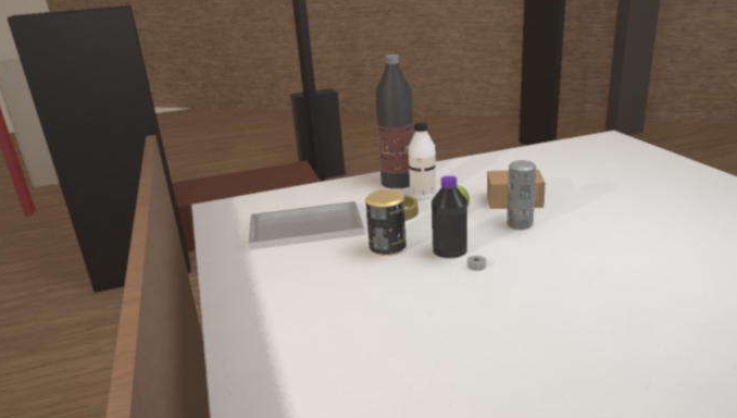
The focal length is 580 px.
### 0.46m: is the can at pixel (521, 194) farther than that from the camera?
Yes.

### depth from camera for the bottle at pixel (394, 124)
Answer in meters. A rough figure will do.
1.4

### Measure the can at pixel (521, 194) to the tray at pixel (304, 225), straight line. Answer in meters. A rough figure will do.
0.5

